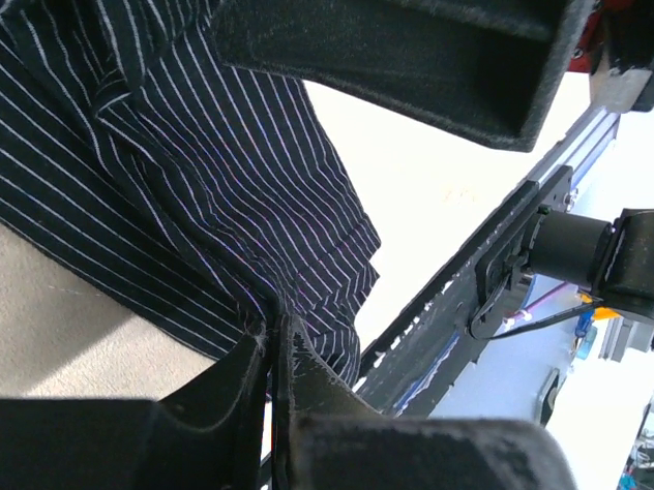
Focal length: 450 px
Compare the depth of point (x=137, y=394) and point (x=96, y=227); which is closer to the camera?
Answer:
point (x=96, y=227)
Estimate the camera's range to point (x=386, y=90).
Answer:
about 100 mm
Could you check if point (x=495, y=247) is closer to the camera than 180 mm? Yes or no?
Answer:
no
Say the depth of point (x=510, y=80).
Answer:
about 90 mm
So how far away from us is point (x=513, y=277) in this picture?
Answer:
about 412 mm
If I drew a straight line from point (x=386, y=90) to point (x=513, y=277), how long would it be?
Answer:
about 354 mm
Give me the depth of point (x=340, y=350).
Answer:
about 224 mm
